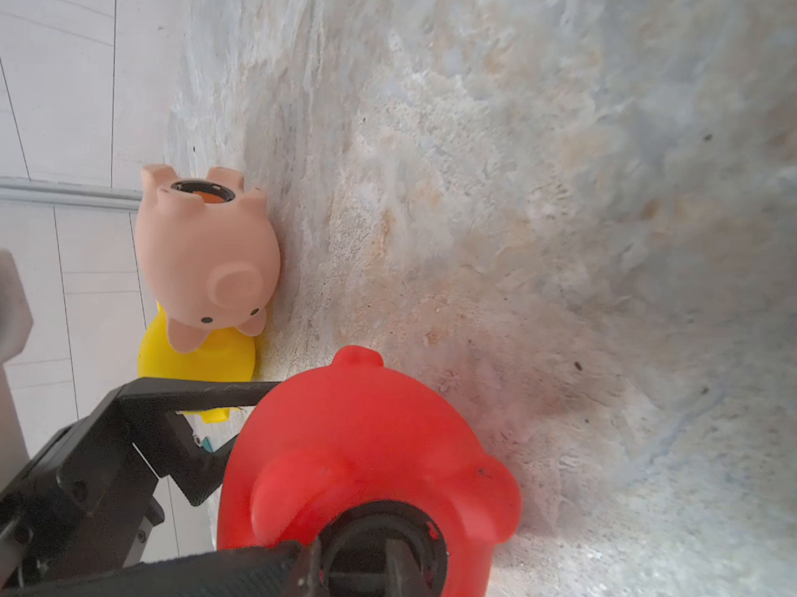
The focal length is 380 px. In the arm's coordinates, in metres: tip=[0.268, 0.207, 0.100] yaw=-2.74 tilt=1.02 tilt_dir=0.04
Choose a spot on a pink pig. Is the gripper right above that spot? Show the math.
Pink pig: pixel (206, 237)
Spot straight below the gripper: (360, 556)
Error right in the picture ≈ -0.201 m
Error up in the picture ≈ 0.087 m
Picture right, in the arm's axes = (cos(yaw), sin(yaw)) = (cos(-2.74), sin(-2.74)) = (-0.920, -0.391)
Picture up, in the arm's axes = (-sin(yaw), cos(yaw)) = (0.391, -0.920)
Move = error right × picture right + error up × picture up = -0.201 × (-0.920, -0.391) + 0.087 × (0.391, -0.920) = (0.219, -0.001) m
Target = tip + move = (0.268, 0.207) + (0.219, -0.001) = (0.487, 0.206) m
Distance to move = √(0.219² + (-0.001)²) = 0.219 m
Lined up (within 0.02 m)? 0.219 ≥ 0.02, so no
